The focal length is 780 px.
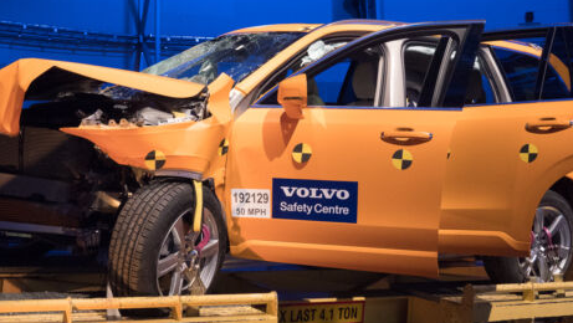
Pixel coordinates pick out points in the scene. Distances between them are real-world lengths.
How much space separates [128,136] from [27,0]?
11.8 metres

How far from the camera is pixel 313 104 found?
4230 mm

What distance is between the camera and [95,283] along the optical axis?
455 cm

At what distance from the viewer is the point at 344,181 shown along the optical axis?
3.84 m

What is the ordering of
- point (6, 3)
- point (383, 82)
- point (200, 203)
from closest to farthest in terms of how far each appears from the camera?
1. point (200, 203)
2. point (383, 82)
3. point (6, 3)

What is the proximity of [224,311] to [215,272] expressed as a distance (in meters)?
0.30

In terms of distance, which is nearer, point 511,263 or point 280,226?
point 280,226

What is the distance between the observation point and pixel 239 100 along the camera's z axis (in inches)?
154

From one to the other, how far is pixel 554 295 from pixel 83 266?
280 centimetres

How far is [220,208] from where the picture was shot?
3.69m

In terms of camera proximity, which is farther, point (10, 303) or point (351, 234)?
point (351, 234)

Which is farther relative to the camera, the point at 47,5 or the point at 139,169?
the point at 47,5

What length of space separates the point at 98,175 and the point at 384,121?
4.90 ft

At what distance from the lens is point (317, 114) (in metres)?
3.87

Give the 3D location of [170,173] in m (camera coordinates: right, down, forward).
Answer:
(-0.52, 0.05, 3.51)

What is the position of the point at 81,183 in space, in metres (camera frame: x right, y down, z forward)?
(-1.08, 0.11, 4.09)

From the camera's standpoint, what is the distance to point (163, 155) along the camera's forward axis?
11.5 feet

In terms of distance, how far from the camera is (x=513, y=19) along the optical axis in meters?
16.4

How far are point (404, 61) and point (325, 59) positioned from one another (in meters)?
0.64

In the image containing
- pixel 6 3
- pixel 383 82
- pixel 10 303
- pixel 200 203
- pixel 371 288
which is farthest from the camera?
pixel 6 3

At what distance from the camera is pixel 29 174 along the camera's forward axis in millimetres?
4158

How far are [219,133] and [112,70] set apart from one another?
1.91 feet

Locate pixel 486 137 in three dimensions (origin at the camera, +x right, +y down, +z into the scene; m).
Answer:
(1.07, -0.13, 4.15)
